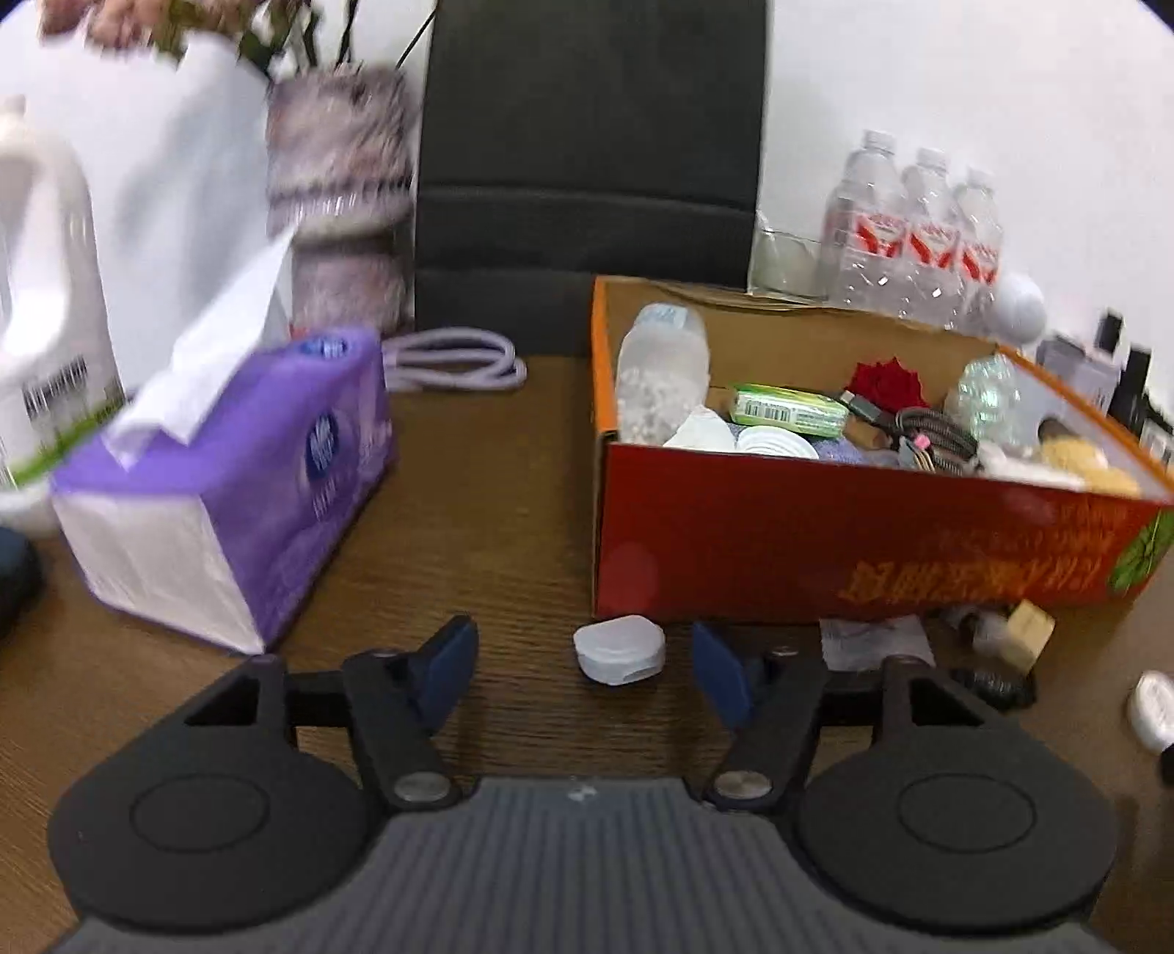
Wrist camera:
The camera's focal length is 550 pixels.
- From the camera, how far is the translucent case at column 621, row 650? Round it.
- 16 cm
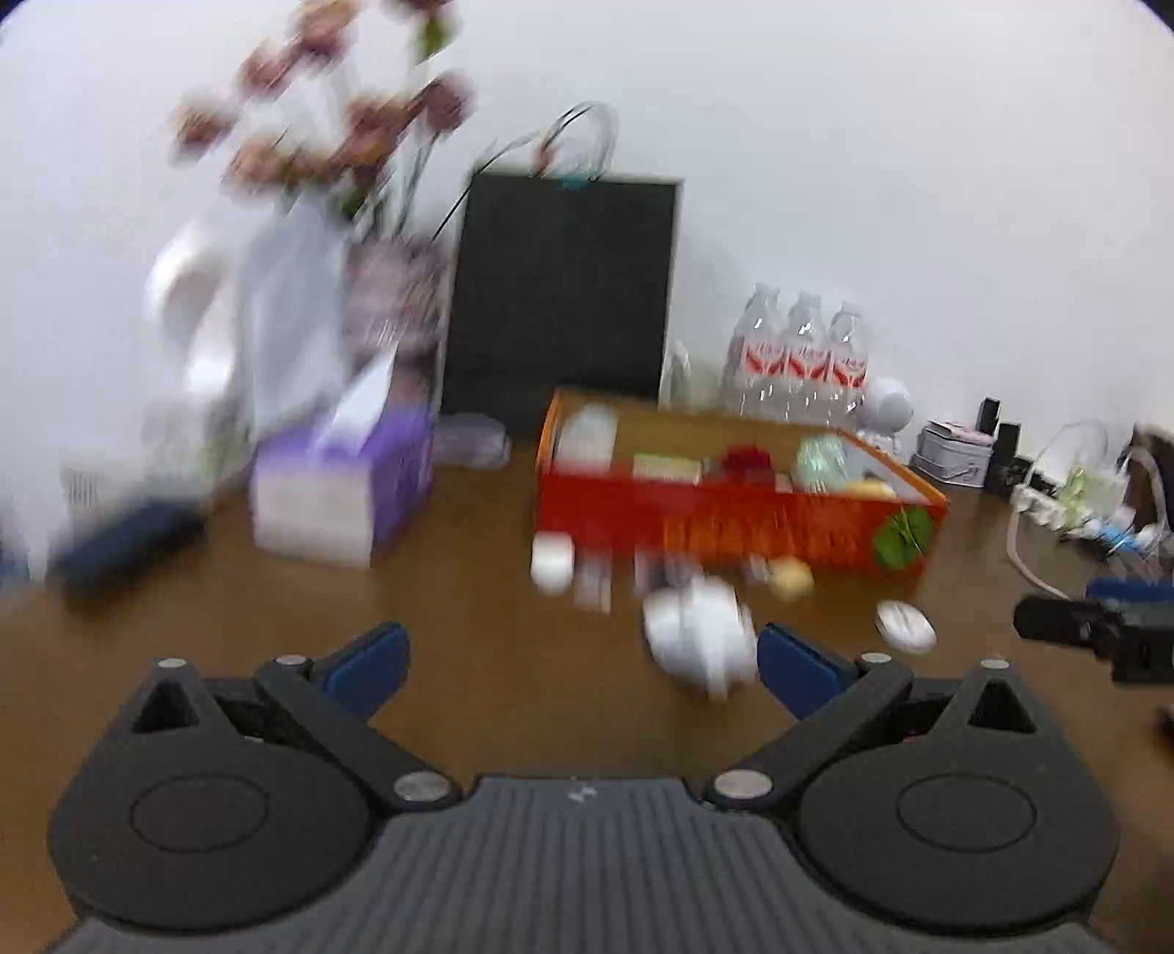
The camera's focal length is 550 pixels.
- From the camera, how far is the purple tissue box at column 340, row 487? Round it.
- 33 cm
